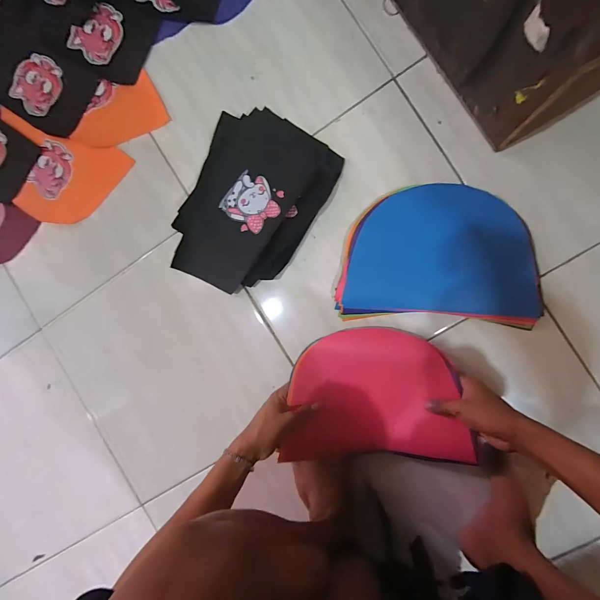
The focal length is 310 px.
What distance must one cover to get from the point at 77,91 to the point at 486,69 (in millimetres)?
673

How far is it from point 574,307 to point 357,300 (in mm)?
323

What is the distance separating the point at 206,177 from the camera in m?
0.52

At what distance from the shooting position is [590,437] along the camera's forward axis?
47.1cm

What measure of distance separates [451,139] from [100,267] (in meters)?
0.67

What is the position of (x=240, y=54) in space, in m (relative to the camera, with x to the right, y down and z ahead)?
(-0.099, -0.413, 0.516)

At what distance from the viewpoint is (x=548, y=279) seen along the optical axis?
0.46m

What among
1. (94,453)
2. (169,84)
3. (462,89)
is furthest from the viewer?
(94,453)

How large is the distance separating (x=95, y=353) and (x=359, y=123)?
0.63 metres

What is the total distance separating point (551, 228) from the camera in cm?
46.5

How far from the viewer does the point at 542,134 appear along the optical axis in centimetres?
47.0

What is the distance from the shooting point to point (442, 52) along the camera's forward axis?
1.534 ft

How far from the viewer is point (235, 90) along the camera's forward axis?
0.52m

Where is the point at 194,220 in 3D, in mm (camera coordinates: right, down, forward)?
(-180, -135, 521)

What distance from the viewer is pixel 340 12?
0.50 metres

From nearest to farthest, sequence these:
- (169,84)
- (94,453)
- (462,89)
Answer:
(462,89)
(169,84)
(94,453)

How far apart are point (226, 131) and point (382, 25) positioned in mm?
301

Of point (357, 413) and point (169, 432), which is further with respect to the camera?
point (169, 432)

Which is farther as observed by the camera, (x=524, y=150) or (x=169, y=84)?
(x=169, y=84)

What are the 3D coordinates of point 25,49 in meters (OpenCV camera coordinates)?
(-0.503, -0.458, 0.562)

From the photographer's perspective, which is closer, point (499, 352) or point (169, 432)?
point (499, 352)

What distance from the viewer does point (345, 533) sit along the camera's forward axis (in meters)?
0.42

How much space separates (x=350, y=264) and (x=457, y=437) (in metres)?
0.30
